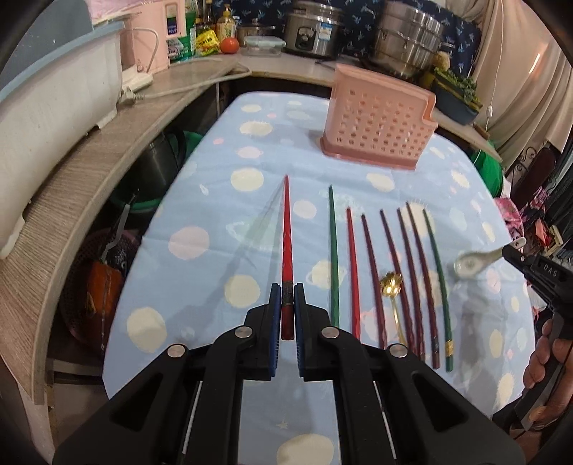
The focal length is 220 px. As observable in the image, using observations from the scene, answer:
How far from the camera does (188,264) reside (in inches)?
8.48

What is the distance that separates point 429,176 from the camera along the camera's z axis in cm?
35.3

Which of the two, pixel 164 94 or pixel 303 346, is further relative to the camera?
pixel 164 94

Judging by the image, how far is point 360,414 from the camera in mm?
37

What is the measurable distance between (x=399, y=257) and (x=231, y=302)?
20.3 cm

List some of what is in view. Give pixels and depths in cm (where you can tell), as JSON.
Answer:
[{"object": "wooden counter", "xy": [72, 172]}, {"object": "blue spotted tablecloth", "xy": [222, 200], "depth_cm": 26.7}, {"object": "red chopstick", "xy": [287, 243]}, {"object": "gold flower spoon", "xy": [392, 283], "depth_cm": 21.9}, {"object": "pink perforated basket", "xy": [380, 122], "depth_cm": 28.0}]

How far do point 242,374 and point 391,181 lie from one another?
34.7cm

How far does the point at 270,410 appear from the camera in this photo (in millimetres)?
146

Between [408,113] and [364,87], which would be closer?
[364,87]

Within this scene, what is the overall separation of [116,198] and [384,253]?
1.944ft

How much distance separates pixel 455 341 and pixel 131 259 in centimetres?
61.9

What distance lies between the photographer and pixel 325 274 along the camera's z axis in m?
0.227

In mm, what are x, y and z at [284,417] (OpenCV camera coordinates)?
(-3, 164, 143)

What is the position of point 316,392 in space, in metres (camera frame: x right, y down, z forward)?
(0.027, 0.146, 0.159)

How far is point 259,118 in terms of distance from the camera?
0.396m

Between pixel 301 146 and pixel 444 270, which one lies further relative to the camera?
pixel 301 146

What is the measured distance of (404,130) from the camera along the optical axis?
286 millimetres

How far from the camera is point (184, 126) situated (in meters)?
0.602
